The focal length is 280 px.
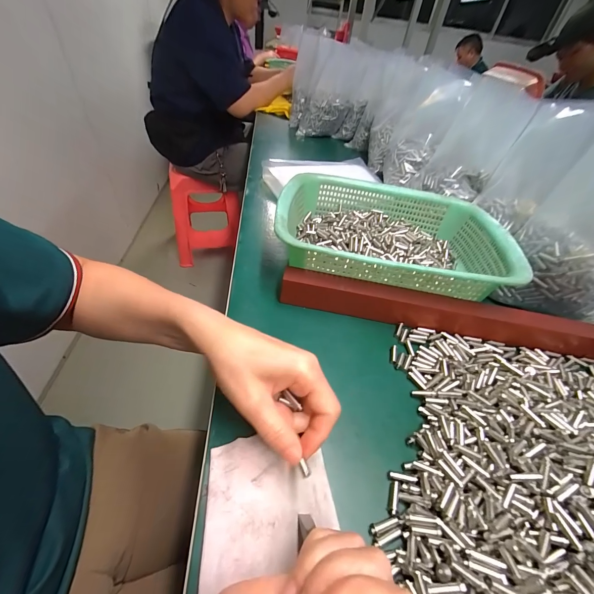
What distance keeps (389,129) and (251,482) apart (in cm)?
74.8

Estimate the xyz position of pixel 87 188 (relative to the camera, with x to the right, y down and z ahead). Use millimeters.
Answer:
(-1144, -594, 1538)

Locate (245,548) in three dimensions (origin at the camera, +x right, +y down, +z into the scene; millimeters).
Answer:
(-32, 156, 174)

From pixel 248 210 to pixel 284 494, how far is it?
413 mm

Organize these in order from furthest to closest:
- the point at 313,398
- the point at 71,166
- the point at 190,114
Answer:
1. the point at 71,166
2. the point at 190,114
3. the point at 313,398

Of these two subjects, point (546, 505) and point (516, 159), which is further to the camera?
point (516, 159)

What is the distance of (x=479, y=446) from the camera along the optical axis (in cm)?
22.1

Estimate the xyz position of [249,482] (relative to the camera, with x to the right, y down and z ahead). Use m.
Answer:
(-0.033, 0.131, 0.200)

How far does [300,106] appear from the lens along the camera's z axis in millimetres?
874

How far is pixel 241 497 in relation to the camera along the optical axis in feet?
0.631

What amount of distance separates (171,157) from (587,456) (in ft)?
4.493

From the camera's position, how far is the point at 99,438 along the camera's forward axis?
38.5 cm

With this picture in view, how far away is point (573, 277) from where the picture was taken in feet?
1.043

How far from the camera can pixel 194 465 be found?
38.6cm

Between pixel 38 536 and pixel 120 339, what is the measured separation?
0.543 ft

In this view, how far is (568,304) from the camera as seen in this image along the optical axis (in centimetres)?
34.3

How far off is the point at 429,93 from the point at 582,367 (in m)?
0.560

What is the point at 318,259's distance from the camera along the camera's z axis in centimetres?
31.9

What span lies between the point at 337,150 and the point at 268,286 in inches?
26.87

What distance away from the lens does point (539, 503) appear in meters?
0.204

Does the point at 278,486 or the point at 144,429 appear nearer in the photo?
the point at 278,486

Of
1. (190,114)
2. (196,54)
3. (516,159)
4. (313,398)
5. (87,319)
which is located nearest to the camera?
(313,398)

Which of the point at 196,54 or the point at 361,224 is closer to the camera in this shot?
the point at 361,224
